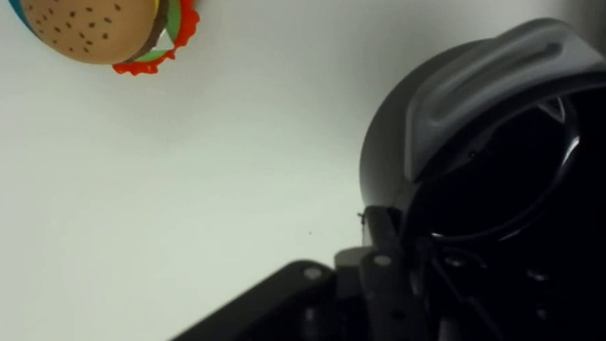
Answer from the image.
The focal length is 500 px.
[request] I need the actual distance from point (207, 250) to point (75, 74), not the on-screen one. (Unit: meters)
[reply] 0.140 meters.
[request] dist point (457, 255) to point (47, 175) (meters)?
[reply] 0.286 meters.
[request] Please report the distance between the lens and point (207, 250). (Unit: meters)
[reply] 0.341 meters.
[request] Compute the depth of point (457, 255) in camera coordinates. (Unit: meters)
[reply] 0.129 meters.
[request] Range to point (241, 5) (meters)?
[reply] 0.279 meters.
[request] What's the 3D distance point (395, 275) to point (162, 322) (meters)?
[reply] 0.292 meters.
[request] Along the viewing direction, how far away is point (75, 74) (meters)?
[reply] 0.298 meters.
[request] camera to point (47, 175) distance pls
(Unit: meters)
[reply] 0.325 meters.
